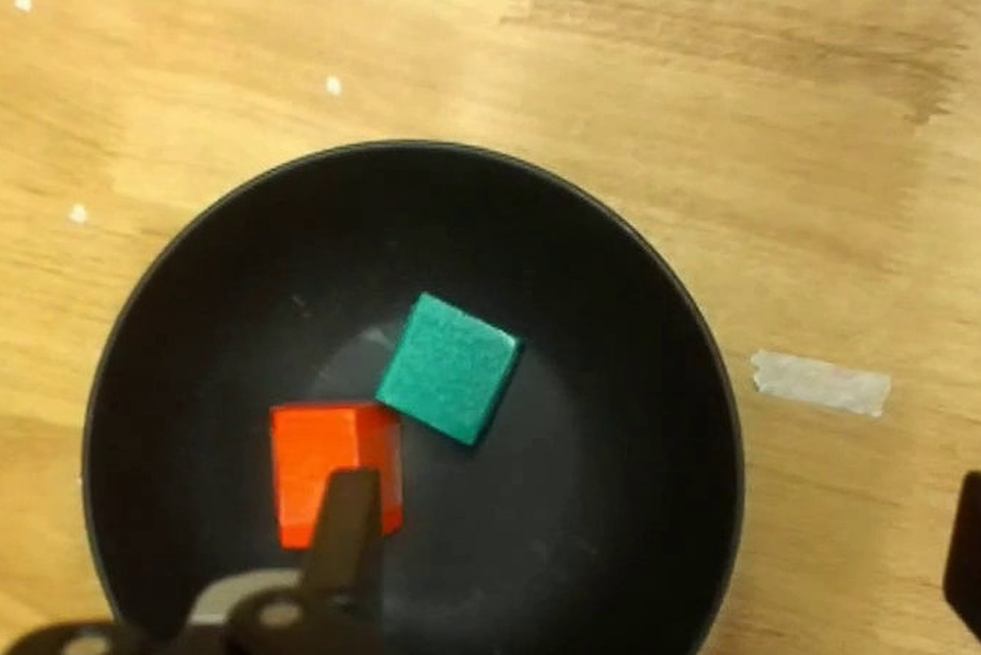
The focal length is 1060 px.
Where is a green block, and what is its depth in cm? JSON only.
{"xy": [451, 369], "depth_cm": 31.9}
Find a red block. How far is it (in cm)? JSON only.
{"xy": [307, 463], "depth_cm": 30.5}
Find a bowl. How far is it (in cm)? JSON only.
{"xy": [593, 483], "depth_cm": 32.8}
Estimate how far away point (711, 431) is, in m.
0.284
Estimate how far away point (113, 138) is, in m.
0.349
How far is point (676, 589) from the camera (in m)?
0.297
